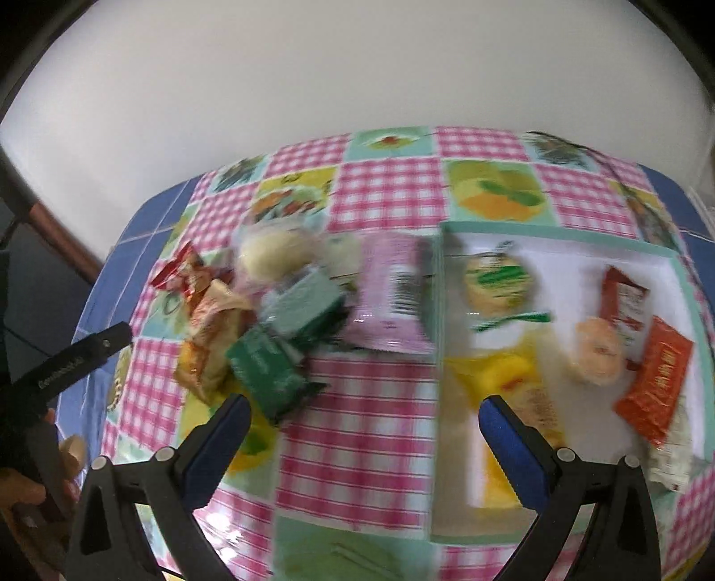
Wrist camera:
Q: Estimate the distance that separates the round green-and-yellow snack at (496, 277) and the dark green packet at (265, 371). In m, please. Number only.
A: 0.178
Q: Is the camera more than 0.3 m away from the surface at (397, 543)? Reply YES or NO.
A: NO
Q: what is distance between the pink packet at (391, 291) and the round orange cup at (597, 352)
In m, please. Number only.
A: 0.146
